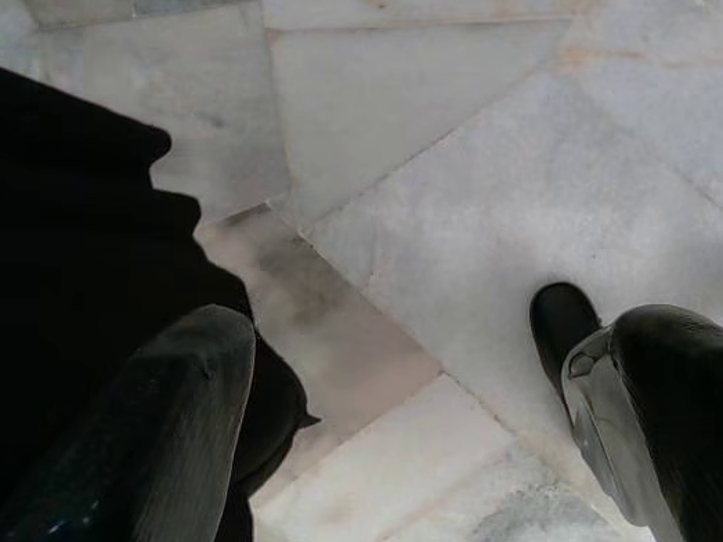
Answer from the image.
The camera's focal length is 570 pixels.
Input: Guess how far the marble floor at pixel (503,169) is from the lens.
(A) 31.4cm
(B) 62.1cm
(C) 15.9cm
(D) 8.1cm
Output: (B) 62.1cm
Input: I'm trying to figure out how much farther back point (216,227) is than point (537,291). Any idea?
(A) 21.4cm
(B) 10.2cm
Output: (B) 10.2cm
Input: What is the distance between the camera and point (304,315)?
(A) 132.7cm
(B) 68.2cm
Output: (B) 68.2cm
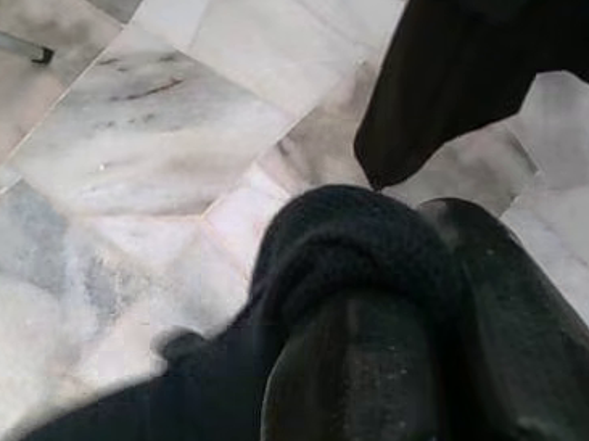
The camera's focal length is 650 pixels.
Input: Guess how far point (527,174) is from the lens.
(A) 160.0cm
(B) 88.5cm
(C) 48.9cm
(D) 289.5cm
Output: (B) 88.5cm
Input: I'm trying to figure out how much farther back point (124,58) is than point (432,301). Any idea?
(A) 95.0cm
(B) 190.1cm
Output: (A) 95.0cm
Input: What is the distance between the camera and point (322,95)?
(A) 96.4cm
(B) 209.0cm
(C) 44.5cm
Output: (A) 96.4cm
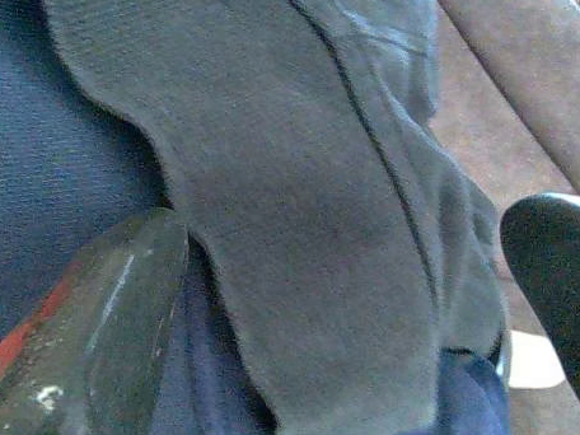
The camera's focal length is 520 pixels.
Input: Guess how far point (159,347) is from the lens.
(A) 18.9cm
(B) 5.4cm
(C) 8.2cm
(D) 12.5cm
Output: (C) 8.2cm
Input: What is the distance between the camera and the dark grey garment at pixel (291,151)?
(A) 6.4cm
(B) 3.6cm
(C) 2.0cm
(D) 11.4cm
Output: (D) 11.4cm
